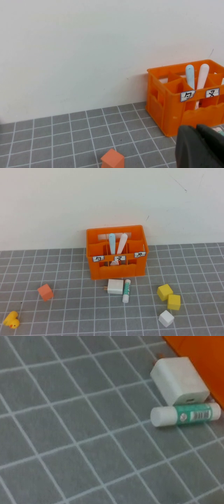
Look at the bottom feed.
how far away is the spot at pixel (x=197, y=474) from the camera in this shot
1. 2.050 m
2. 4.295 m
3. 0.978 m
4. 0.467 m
4
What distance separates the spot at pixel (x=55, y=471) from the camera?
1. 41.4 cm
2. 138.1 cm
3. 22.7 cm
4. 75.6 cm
1
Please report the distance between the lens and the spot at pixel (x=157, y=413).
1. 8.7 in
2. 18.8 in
2
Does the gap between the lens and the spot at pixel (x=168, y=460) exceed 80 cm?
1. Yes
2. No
2
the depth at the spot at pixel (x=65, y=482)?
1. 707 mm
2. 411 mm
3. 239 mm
2
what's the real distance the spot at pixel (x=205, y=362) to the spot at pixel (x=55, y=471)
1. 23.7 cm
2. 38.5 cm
1
